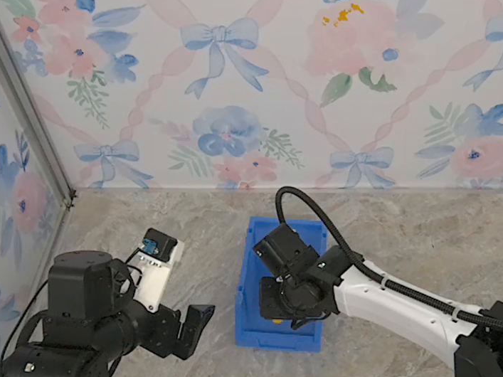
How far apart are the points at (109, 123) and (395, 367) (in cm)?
76.4
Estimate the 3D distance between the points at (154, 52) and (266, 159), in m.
0.328
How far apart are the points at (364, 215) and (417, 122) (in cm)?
22.7
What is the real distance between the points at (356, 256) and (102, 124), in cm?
70.6
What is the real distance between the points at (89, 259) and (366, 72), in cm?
69.8
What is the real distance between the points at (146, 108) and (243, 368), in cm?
55.9
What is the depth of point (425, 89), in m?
1.062
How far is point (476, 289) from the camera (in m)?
1.062
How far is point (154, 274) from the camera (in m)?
0.628
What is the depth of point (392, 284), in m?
0.637
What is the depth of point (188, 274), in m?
1.088
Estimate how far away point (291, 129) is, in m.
1.126
